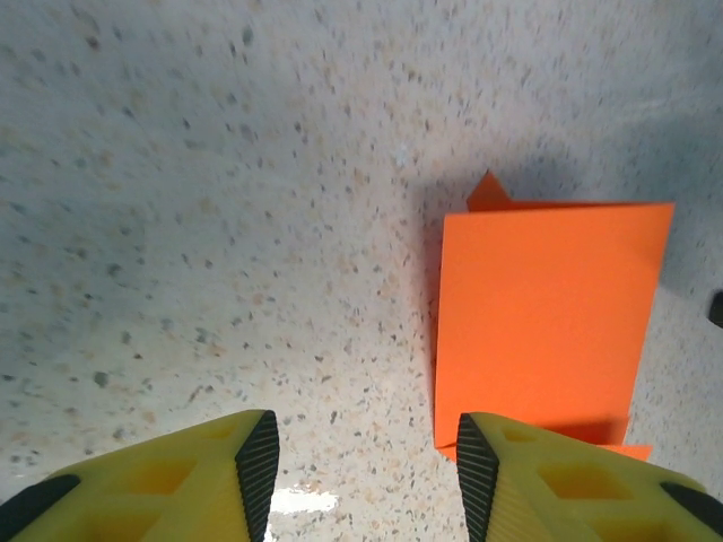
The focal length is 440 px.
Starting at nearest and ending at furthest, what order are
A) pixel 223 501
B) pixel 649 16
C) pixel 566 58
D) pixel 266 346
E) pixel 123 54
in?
pixel 223 501 < pixel 123 54 < pixel 266 346 < pixel 566 58 < pixel 649 16

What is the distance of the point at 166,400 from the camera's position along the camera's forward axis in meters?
0.12

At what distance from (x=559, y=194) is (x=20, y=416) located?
0.22 metres

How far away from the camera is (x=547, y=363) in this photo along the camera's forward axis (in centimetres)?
17.6

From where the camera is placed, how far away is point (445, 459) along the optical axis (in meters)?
0.18

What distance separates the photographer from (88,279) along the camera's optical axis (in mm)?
112

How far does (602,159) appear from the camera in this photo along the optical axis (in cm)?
23.1

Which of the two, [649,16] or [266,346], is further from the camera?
[649,16]

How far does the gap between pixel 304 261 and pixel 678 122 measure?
269 millimetres

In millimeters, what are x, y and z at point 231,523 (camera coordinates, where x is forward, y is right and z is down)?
(66, -20, 38)

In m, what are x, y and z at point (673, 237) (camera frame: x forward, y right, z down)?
(0.278, 0.199, -0.021)

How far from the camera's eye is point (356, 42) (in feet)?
0.49

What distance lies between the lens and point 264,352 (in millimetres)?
138

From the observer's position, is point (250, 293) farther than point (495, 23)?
No

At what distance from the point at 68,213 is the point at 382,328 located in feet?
0.34

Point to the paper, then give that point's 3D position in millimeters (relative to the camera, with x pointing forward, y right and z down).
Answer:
[549,316], at (170, 73, 18)

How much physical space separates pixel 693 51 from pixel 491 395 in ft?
0.88

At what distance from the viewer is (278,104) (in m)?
0.14
